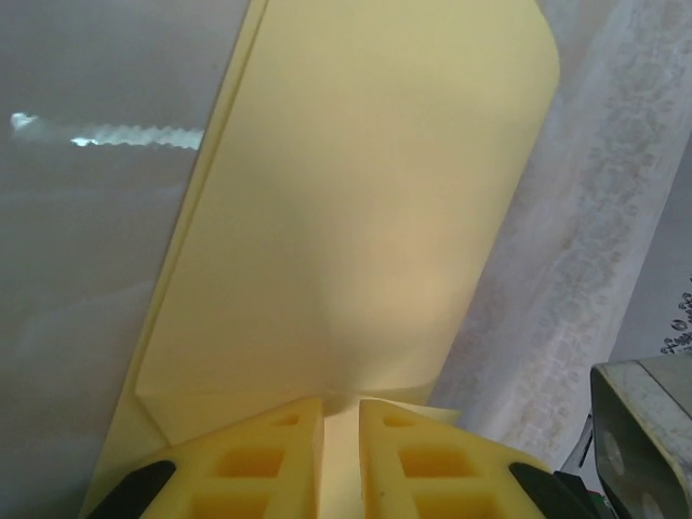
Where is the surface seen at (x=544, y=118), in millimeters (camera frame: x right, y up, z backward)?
(66, 47, -136)

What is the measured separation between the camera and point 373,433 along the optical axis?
0.241 feet

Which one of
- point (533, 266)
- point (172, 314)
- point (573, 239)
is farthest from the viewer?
point (573, 239)

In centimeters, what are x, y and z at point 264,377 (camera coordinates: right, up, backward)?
(-1.4, -2.2, -8.0)

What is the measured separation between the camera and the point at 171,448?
0.068 metres

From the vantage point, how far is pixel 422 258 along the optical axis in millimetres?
108

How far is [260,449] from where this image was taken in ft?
0.230

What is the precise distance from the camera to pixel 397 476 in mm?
60

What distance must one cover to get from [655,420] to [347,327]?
0.200 feet

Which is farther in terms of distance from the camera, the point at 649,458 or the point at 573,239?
the point at 573,239

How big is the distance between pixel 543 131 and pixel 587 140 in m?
0.052

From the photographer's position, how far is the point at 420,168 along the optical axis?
95mm

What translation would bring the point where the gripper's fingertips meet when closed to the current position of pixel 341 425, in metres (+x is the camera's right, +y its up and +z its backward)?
(0.000, -0.006, -0.011)

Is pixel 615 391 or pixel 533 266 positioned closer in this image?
pixel 615 391

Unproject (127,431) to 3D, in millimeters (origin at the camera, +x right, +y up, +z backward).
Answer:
(-32, -25, -63)

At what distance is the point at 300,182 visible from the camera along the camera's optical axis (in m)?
0.072

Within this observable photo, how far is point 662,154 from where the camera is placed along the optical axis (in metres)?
0.311

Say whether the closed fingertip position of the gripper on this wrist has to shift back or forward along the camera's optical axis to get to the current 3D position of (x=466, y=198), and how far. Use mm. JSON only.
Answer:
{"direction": "forward", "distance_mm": 21}

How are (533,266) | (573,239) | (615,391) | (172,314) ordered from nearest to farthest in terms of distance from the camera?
(172,314) < (615,391) < (533,266) < (573,239)

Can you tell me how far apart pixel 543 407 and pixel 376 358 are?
0.746 feet

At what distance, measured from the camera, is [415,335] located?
11.8cm

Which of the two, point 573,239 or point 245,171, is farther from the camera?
point 573,239

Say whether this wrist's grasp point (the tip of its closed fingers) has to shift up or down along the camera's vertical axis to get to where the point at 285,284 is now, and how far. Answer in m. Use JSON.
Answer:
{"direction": "up", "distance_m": 0.030}

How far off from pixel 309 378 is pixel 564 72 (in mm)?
127

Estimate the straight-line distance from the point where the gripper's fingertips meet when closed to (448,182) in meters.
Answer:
0.061

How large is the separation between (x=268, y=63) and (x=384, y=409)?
2.54 inches

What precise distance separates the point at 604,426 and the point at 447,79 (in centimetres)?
8.4
